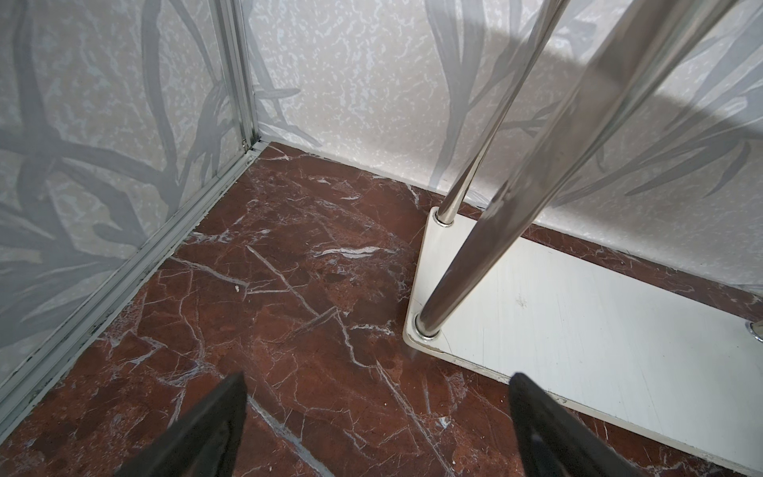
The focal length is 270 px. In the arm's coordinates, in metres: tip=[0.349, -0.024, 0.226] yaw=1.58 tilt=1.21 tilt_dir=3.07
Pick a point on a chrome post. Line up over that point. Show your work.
Chrome post: at (658, 30)
Spot straight below the gripper: (328, 458)
Gap right in the picture ≈ 0.070 m
Gap up in the picture ≈ 0.076 m
Picture right, in the arm's axes = (cos(yaw), sin(yaw)) = (cos(1.58), sin(1.58)) = (-0.009, 1.000)
Picture up, in the arm's axes = (-sin(yaw), cos(yaw)) = (-1.000, -0.009)
Move = gap right * picture right + gap up * picture up = 0.070 * (-0.009, 1.000) + 0.076 * (-1.000, -0.009) = (-0.077, 0.069) m
New position = tip + move = (0.349, -0.024) + (-0.077, 0.069) = (0.272, 0.045) m
Length of the move = sqrt((-0.077)^2 + 0.069^2) = 0.103 m
Lined up before moving (within 0.02 m)? 0.103 >= 0.02, so no
